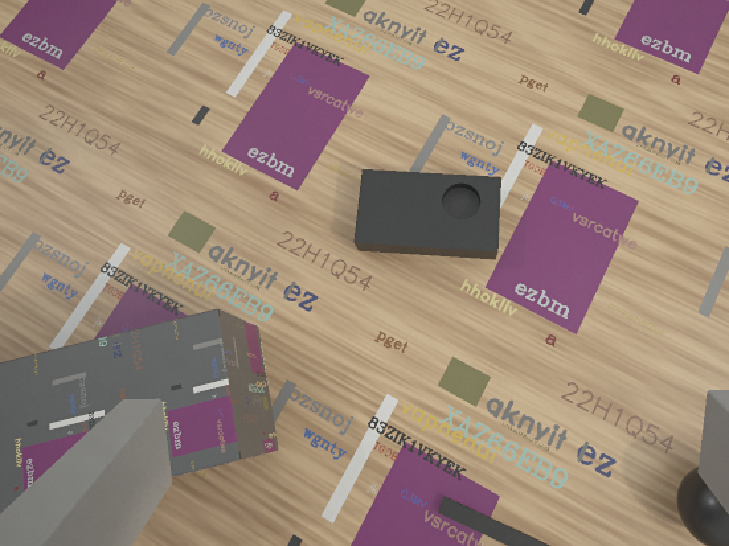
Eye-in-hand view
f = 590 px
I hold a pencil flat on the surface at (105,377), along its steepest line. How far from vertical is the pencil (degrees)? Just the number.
90

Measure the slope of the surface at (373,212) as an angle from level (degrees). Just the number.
0

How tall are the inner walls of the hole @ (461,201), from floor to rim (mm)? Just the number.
7

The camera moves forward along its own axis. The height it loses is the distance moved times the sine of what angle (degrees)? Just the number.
75

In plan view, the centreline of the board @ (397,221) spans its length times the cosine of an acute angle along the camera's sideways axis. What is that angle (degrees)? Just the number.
6

